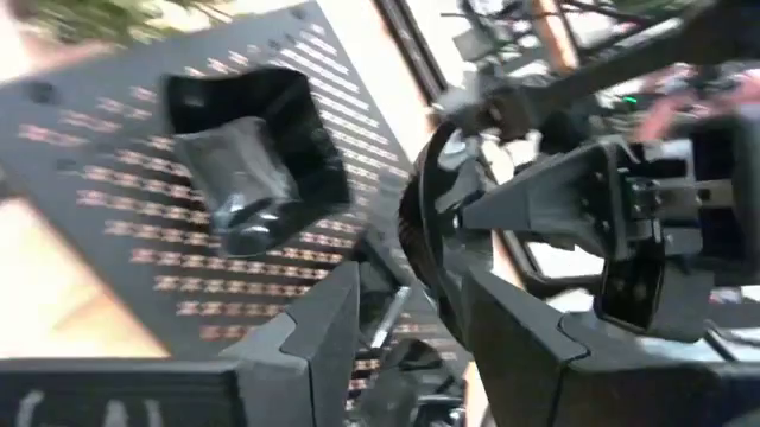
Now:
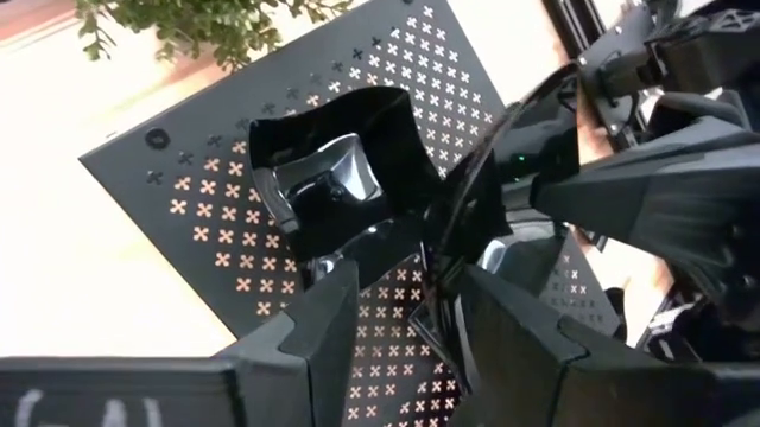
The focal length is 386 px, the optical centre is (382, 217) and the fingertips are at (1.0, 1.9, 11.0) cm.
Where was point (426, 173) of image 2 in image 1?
[331, 153]
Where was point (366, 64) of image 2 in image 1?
[263, 60]
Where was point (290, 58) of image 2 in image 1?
[191, 44]
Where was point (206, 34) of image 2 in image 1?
[97, 15]
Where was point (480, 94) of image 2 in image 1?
[366, 104]
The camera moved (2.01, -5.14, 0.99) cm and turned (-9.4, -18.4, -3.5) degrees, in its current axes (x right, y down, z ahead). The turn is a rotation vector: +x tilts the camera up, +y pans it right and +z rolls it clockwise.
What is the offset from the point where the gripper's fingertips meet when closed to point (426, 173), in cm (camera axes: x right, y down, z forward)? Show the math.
Same point in image 1: (331, 153)
Lens distortion: small
Without the rotation = (331, 153) rotated by (9.4, 18.4, 3.5) degrees = (463, 85)
Shift in y = 85 - 173 = -88 px
Pixels from centre = 85 - 217 = -132 px
Depth = (focal length × move down - pixels from centre × move ahead) / shift = (386 × (-5.14) - (-132) × 0.99) / (-88) = (-1984.04 - (-130.68)) / (-88) = -1853.36 / (-88) = 21.1 cm
Right of the camera = (x - centre x) × depth / focal length = (426 - 382) × 21.1 / 386 = 2.4 cm
Down from the camera = (y - centre y) × depth / focal length = (173 - 217) × 21.1 / 386 = -2.4 cm
Offset = (right, down, depth) - fingertips = (2.4, -2.4, 21.1) - (1.0, 1.9, 11.0) = (1.4, -4.3, 10.1) cm
If I closed now, would that point be between the fingertips? no
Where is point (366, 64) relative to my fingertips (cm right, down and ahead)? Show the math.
Same point in image 1: (263, 60)
Lens distortion: small
Without the rotation = (263, 60) rotated by (9.4, 18.4, 3.5) degrees = (398, -15)
Shift in y = -15 - 64 = -79 px
Pixels from centre = -15 - 217 = -232 px
Depth = (focal length × move down - pixels from centre × move ahead) / shift = (386 × (-5.14) - (-232) × 0.99) / (-79) = (-1984.04 - (-229.68)) / (-79) = -1754.36 / (-79) = 22.2 cm
Right of the camera = (x - centre x) × depth / focal length = (366 - 382) × 22.2 / 386 = -0.9 cm
Down from the camera = (y - centre y) × depth / focal length = (64 - 217) × 22.2 / 386 = -8.8 cm
Offset = (right, down, depth) - fingertips = (-0.9, -8.8, 22.2) - (1.0, 1.9, 11.0) = (-1.9, -10.7, 11.2) cm
If I closed now, would that point be between the fingertips? no
